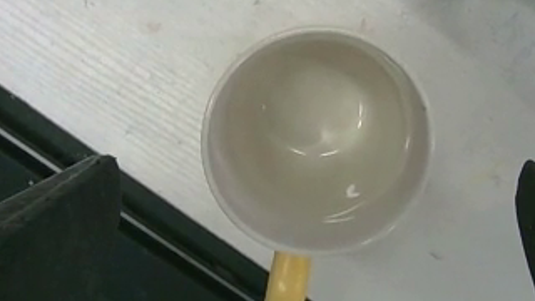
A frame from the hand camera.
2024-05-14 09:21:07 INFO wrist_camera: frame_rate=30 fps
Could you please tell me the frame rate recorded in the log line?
30 fps
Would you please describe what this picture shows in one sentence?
A pale mug with a yellow handle is seen from above on a whitish surface, with dark gripper fingers at the left and right edges.
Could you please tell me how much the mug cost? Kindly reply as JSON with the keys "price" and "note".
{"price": null, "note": "The price cannot be determined from the photo."}
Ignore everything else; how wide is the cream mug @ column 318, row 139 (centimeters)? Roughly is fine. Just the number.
8
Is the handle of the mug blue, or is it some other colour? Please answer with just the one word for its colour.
Yellow
